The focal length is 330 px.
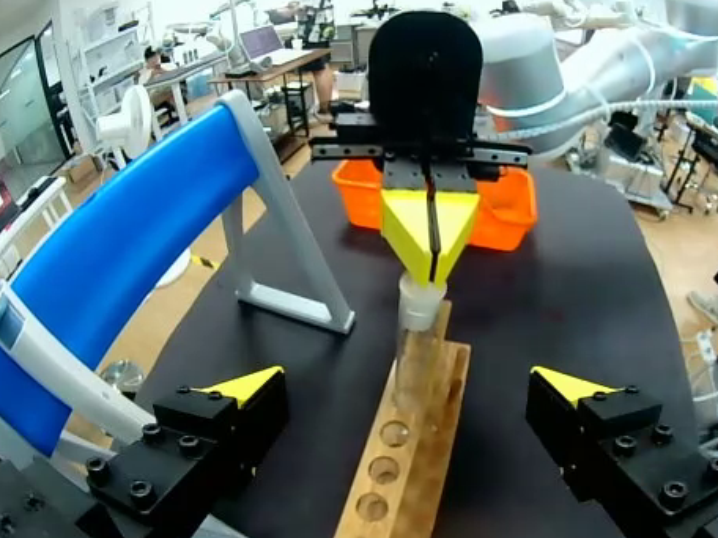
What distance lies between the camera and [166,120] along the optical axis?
3142mm

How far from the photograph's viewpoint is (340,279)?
1.479ft

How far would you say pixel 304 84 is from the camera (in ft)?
7.79

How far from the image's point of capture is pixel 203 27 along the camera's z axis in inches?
73.96

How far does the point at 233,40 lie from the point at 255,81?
3.875ft

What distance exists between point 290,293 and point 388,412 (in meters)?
0.24

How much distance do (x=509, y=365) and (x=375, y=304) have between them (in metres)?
0.18

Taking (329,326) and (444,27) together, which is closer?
(444,27)

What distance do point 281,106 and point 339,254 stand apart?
2383mm

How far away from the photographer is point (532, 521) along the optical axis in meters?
0.21

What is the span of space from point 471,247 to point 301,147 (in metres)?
2.30

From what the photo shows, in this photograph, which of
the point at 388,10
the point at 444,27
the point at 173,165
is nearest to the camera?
the point at 444,27

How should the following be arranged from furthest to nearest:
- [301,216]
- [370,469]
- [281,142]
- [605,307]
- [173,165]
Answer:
[281,142] > [605,307] > [301,216] > [370,469] > [173,165]

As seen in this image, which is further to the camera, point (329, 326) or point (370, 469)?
point (329, 326)

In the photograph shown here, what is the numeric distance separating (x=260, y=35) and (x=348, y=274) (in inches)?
84.47

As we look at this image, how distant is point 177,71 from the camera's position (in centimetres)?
239.4

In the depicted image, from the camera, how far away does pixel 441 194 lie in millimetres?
156

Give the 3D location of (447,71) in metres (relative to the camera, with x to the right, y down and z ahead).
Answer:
(0.048, -0.113, 0.162)

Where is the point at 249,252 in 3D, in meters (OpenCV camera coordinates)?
(-0.171, -0.024, 0.503)

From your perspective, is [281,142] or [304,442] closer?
[304,442]

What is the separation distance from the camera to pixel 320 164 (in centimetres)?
67.3

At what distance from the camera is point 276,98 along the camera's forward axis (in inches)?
99.25

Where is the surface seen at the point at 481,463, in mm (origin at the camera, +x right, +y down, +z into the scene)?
(110, 191, 268)
